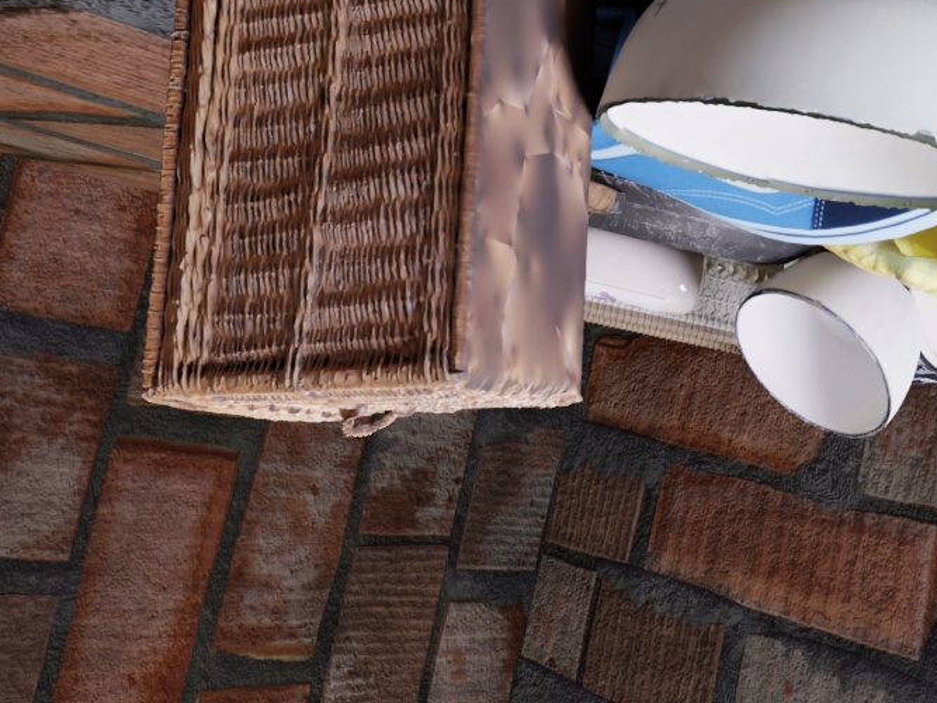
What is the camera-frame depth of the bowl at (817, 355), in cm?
80.1
